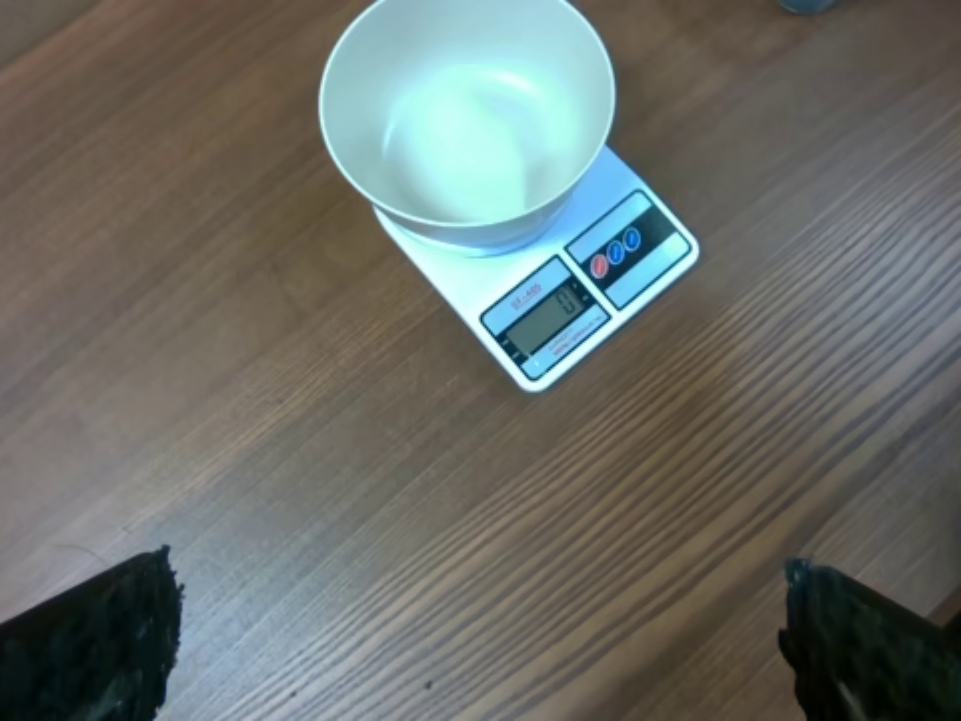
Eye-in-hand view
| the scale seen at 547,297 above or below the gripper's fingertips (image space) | above |
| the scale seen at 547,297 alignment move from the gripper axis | 34 mm to the right, then 75 mm down |
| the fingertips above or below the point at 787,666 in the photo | above |
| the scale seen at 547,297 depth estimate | 419 mm |
